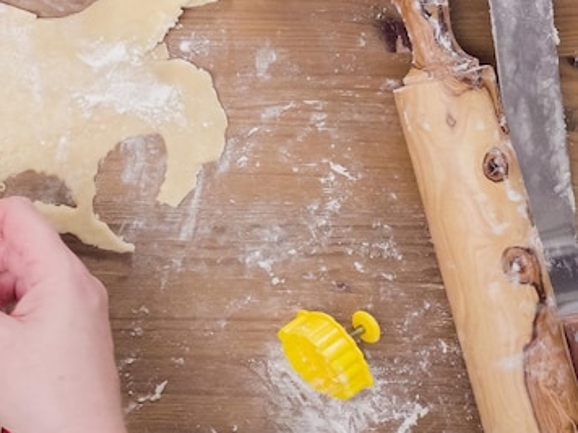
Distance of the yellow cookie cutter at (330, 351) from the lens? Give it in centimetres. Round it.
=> 98
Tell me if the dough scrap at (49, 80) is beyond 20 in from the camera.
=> Yes.
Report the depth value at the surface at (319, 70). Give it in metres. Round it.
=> 1.02
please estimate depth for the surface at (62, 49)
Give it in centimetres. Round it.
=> 101
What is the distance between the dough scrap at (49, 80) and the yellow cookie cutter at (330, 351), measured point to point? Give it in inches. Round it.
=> 9
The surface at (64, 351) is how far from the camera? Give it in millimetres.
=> 872
